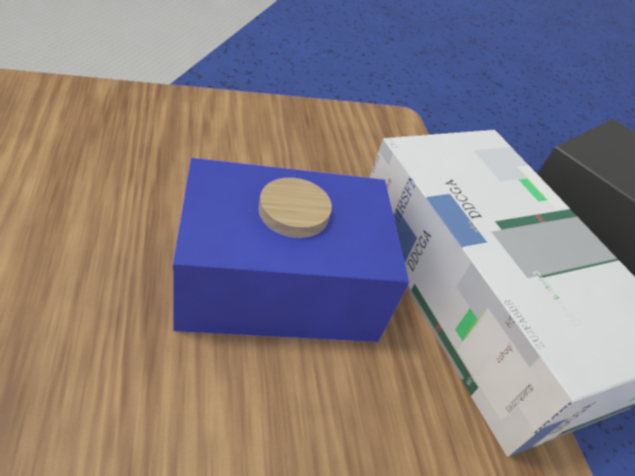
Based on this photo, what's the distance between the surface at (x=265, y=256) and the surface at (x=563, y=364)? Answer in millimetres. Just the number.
139

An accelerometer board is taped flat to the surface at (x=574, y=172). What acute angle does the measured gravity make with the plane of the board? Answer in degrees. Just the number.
0

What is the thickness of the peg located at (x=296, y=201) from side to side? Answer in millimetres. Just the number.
36

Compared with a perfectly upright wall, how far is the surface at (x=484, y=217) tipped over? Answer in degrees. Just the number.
90

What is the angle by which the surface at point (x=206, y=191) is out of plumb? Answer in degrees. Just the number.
90

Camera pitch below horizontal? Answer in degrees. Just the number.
45

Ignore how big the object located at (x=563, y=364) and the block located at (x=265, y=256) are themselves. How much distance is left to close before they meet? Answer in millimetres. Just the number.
11

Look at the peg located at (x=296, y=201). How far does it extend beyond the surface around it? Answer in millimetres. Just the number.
7

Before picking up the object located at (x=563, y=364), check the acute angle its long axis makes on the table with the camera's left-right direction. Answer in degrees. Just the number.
68

